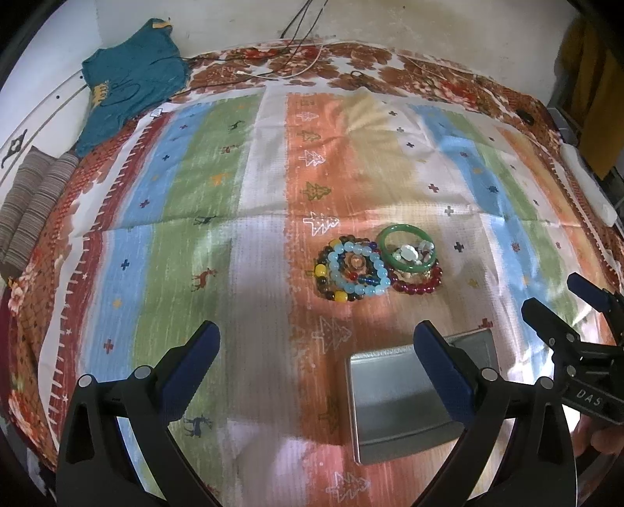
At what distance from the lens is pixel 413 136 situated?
0.408 metres

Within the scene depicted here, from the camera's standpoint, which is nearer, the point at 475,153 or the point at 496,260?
the point at 496,260

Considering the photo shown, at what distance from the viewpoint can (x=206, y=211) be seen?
292mm

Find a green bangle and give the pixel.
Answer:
[406, 244]

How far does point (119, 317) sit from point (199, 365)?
23.1cm

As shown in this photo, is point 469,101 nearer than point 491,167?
No

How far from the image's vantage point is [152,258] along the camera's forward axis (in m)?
0.255

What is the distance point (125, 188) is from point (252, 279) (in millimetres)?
322

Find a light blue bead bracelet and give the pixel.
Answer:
(359, 269)

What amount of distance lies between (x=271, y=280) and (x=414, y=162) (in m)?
0.306

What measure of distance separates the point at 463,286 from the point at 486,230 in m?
0.108

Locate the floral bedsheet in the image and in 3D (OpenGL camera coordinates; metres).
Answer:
[429,78], at (0.385, 0.607, -0.576)

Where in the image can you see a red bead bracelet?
(417, 283)

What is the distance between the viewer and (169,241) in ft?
0.867

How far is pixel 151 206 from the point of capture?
296 millimetres

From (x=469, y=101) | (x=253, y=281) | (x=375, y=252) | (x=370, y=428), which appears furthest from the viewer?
(x=469, y=101)

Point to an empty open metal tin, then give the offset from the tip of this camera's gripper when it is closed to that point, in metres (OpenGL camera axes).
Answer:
(402, 398), offset (0.084, -0.103, -0.064)

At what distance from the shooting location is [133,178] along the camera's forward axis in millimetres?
331

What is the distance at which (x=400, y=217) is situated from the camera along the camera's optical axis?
0.986ft

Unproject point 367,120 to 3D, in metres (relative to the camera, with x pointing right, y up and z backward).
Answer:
(0.105, 0.276, -0.421)

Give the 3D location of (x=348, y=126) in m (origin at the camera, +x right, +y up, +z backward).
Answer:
(0.062, 0.249, -0.406)

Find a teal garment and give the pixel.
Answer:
(133, 78)

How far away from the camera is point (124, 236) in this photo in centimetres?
26.6
